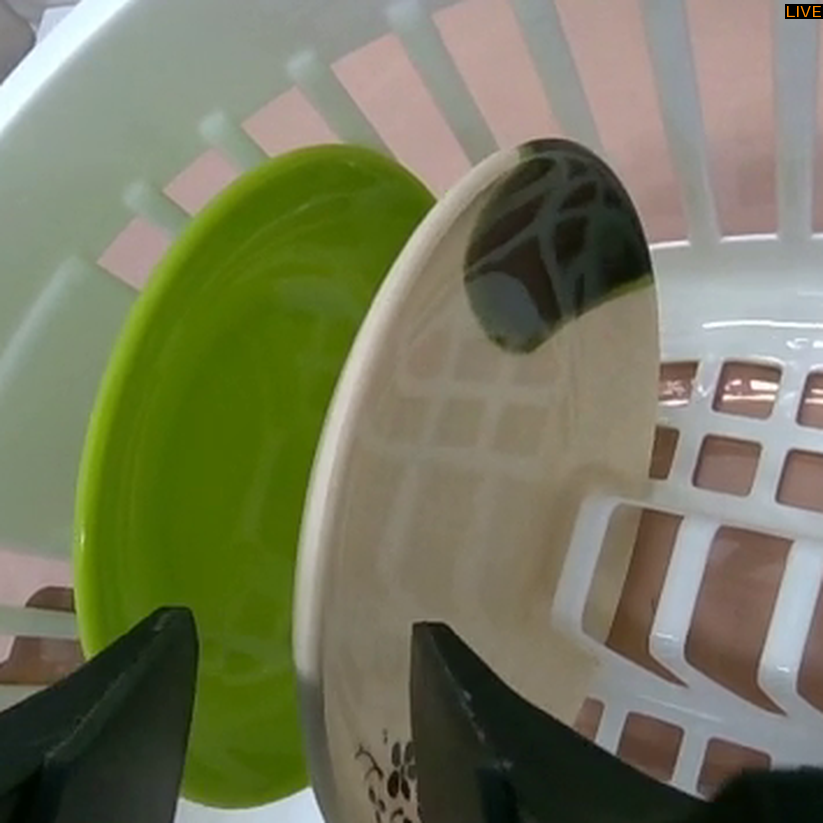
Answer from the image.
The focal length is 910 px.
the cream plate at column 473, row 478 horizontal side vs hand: Right.
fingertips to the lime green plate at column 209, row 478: 4.4 centimeters.
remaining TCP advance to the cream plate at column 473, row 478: 4.3 centimeters.
